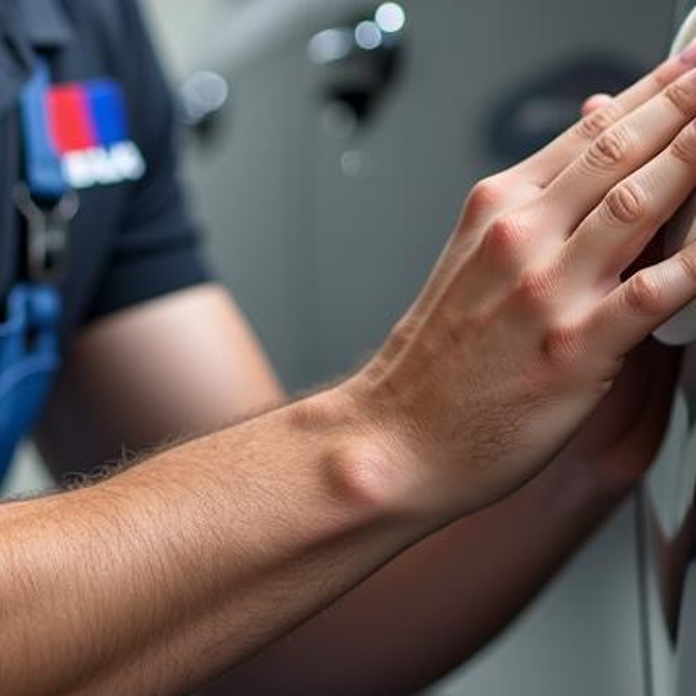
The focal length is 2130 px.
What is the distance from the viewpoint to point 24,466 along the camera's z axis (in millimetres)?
7761

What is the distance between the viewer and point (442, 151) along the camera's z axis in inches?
52.7

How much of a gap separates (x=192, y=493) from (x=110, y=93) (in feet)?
1.90

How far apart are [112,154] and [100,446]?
0.70 feet

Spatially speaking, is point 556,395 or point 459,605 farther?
point 459,605

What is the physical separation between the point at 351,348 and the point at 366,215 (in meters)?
0.11

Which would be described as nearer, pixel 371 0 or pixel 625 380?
pixel 625 380

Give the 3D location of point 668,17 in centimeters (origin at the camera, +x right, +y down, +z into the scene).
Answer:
(15, -16, 101)

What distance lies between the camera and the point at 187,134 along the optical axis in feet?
7.40

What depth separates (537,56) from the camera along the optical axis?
1.20 meters

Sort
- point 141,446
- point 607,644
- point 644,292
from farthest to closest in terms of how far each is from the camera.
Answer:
point 141,446, point 607,644, point 644,292

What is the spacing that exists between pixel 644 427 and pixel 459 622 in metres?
0.25

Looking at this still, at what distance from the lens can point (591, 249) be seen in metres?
0.88

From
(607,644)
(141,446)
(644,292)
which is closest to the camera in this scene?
(644,292)

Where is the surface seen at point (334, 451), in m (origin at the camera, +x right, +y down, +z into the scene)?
(-0.01, 0.04, 0.91)

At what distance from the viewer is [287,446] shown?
915mm

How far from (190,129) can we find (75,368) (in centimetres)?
79

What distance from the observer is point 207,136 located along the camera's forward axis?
7.08 feet

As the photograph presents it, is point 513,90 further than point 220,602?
Yes

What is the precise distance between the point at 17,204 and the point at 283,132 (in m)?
0.52

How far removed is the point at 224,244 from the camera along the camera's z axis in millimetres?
2062

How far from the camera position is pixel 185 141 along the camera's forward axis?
2.29 meters

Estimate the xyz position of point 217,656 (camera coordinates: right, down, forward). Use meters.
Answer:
(-0.05, 0.13, 0.91)
